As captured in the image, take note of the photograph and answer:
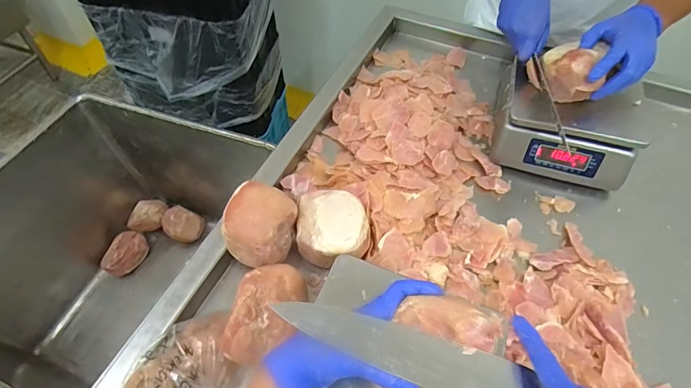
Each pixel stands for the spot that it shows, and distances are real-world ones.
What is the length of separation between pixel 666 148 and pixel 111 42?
1552 millimetres

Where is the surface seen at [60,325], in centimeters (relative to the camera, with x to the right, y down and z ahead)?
(-85.8, 39.6, 118.5)

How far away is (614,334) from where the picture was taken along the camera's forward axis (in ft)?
1.783

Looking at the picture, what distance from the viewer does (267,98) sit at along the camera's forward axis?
1.498 meters

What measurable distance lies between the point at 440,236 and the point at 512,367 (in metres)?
0.300

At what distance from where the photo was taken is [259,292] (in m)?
0.520

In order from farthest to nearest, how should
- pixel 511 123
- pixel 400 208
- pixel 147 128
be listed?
1. pixel 147 128
2. pixel 511 123
3. pixel 400 208

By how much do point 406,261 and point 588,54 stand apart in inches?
17.33

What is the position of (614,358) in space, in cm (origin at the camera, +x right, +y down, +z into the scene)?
(35.9, 22.0, 52.7)

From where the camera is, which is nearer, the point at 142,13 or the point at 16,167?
the point at 16,167

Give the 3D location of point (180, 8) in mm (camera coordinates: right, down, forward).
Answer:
(-485, -546, 1157)

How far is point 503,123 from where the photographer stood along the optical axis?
744mm

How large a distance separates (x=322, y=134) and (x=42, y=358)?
108.8 cm

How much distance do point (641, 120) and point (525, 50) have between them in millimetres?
349

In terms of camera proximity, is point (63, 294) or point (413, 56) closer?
point (413, 56)

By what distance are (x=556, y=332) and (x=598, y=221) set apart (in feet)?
0.943

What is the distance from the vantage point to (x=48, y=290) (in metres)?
1.164

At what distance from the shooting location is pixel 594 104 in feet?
2.309

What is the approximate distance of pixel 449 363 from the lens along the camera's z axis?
0.344 meters

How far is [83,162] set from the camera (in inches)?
45.80

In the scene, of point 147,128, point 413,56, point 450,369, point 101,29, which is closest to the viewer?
point 450,369

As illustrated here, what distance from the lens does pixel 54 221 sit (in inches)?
44.62

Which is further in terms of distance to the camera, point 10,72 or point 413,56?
point 10,72
